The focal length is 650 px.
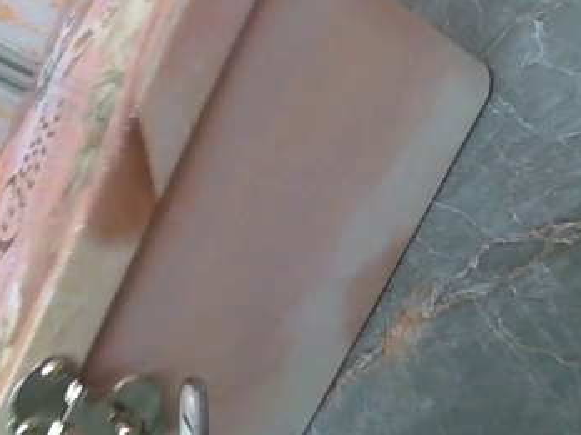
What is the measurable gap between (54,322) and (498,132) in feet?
0.386

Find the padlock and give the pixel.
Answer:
[192, 424]

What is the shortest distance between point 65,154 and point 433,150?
0.096 m

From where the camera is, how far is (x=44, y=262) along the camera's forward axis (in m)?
0.150

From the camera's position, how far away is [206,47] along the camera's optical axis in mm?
138

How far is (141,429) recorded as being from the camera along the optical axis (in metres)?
0.154

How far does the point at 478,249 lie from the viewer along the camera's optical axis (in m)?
0.162

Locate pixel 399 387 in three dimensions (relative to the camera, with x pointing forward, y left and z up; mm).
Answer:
(165, -27, -42)

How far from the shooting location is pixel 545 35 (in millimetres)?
173

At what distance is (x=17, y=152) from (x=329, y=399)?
6.04 inches

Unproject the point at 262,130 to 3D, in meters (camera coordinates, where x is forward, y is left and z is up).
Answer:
(0.151, 0.007, 0.020)

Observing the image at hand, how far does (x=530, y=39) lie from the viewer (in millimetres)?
176

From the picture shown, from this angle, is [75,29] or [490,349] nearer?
[490,349]

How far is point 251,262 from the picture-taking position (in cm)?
16.0

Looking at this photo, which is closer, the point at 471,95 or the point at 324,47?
the point at 324,47

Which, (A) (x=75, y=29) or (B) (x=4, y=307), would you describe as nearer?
(B) (x=4, y=307)

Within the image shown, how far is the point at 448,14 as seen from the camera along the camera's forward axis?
20.7 centimetres

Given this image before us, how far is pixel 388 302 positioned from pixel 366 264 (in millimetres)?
12

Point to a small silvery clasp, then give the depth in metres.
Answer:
(49, 402), 0.140 metres
